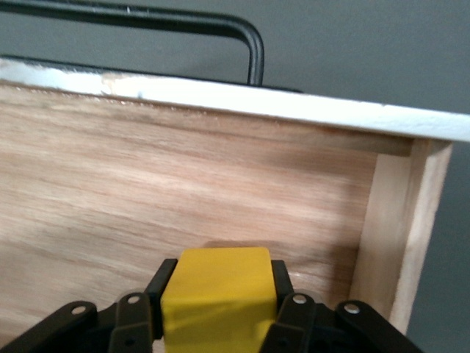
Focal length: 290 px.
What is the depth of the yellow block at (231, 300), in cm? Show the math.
Physical size ≈ 4.7 cm
Opposite edges: (161, 300), (275, 300)
Size in the image = 275 - 161 = 114 px
Depth = focal length · physical size / size in the image = 290 · 4.7 / 114 = 12.0 cm
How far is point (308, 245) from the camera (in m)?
0.176
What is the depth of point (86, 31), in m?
0.271
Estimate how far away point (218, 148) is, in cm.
16.9
